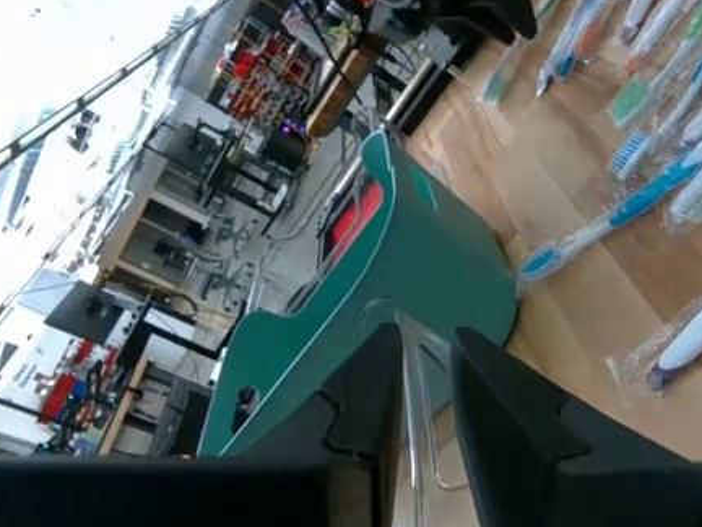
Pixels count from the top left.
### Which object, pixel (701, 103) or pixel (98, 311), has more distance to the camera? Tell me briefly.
Probably pixel (98, 311).

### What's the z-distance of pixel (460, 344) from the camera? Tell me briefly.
It's 0.3 feet away.

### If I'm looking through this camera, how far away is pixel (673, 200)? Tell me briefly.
0.9 feet, roughly.

